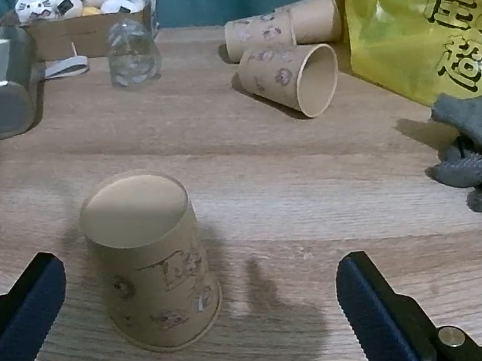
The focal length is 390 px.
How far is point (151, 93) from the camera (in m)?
0.451
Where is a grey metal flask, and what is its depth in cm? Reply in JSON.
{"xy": [7, 66], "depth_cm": 38.3}
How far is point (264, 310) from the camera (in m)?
0.218
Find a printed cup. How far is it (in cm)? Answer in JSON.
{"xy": [137, 224], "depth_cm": 17.4}
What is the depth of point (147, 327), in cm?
18.8
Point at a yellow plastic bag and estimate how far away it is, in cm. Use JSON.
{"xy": [460, 7], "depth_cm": 33.5}
